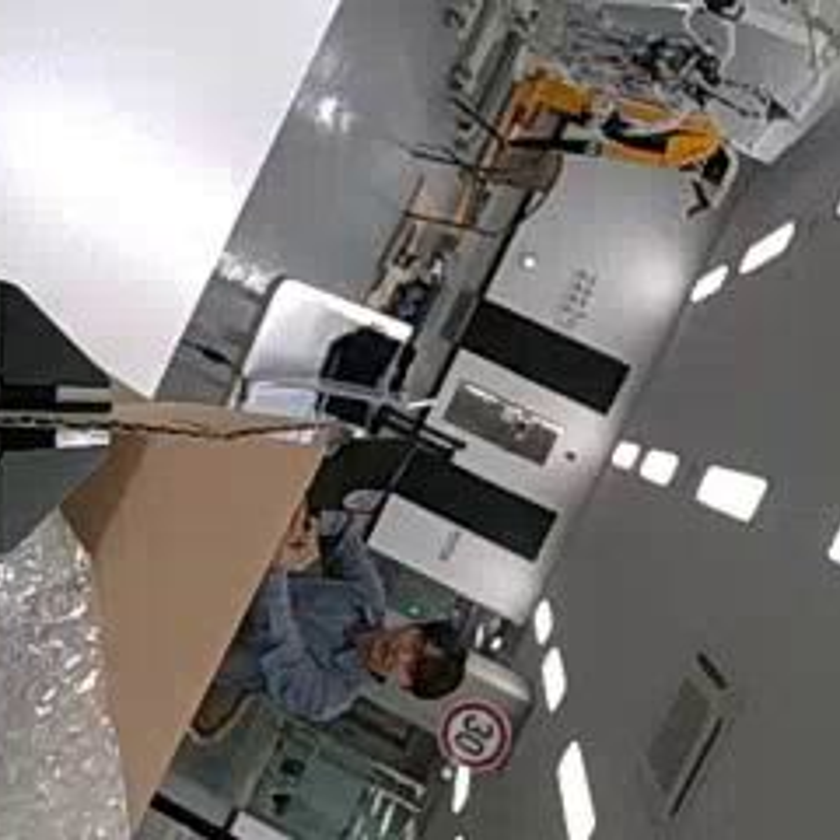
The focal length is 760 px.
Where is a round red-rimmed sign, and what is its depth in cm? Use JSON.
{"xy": [477, 726], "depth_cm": 476.5}
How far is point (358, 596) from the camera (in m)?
2.073
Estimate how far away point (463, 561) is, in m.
10.707
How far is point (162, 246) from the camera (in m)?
0.495
